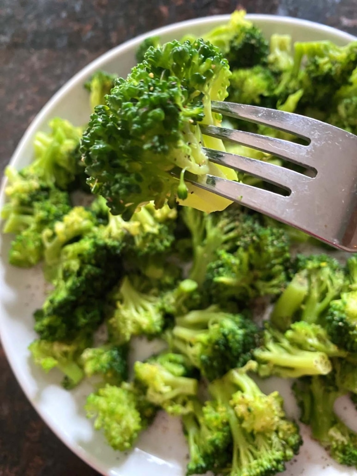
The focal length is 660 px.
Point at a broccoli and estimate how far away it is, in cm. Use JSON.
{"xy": [158, 130], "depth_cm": 13.1}
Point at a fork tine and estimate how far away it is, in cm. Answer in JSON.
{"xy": [263, 144], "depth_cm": 14.8}
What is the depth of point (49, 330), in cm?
18.3
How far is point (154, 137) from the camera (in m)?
0.130
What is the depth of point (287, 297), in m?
0.174
